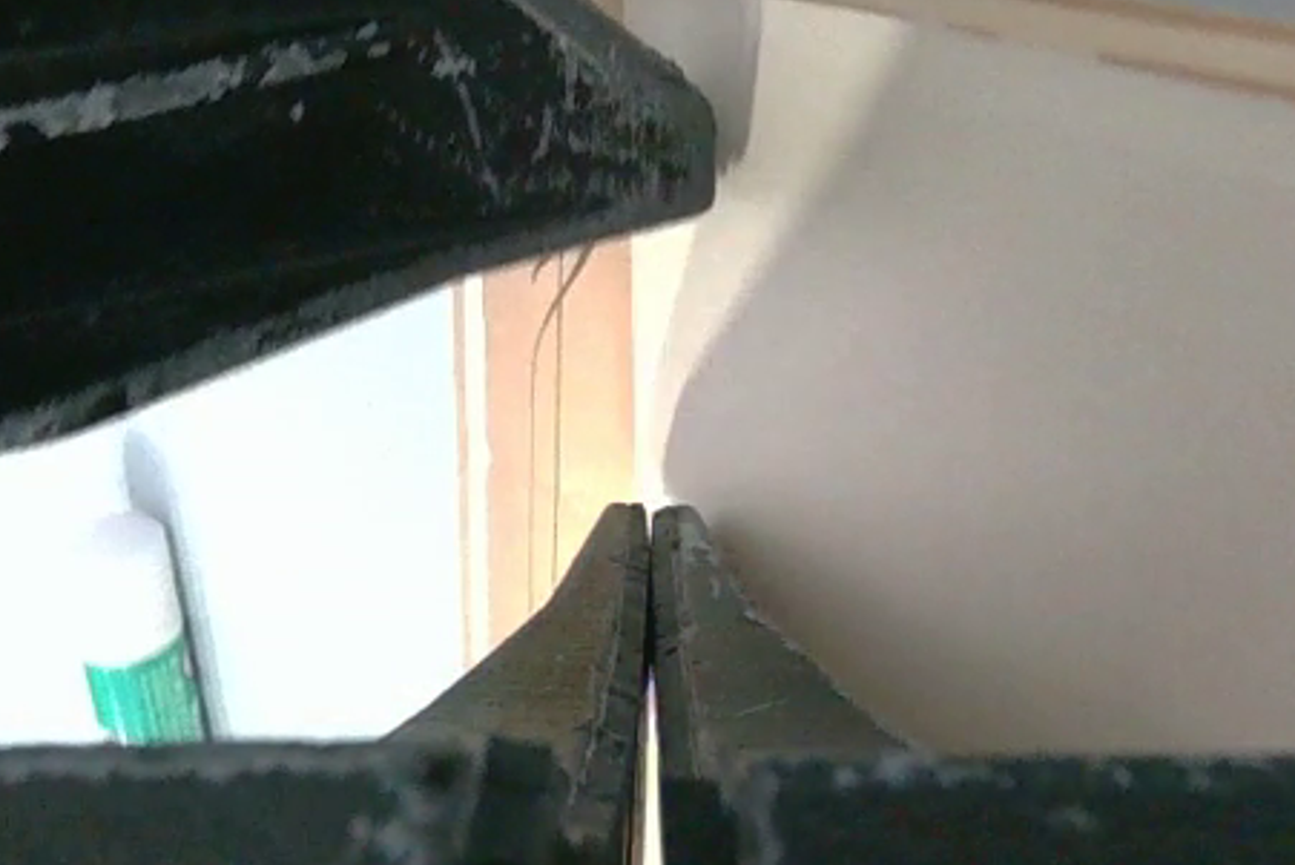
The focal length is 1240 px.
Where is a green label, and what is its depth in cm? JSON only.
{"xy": [147, 708], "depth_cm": 23.8}
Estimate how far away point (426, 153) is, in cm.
10.9
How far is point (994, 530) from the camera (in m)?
0.129
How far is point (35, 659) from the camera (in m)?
0.300
